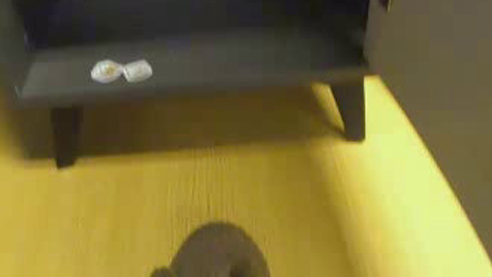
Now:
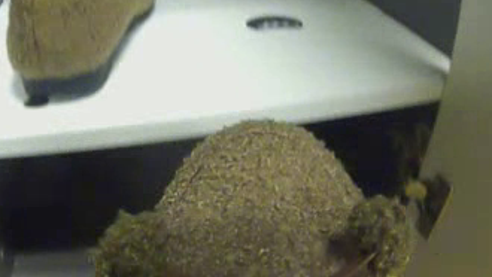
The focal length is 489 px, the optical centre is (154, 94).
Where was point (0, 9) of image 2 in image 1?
out of view
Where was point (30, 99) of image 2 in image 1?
out of view
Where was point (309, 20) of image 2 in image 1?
out of view
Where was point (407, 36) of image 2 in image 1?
out of view
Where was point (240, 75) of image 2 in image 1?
out of view
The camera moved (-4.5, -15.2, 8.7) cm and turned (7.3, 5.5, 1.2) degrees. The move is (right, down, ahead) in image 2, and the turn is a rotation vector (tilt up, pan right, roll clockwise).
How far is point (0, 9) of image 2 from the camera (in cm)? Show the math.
In image 1: out of view, so can't triangulate
Estimated depth: about 46.1 cm
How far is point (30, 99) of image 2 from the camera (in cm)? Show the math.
In image 1: out of view, so can't triangulate
Estimated depth: about 28.2 cm
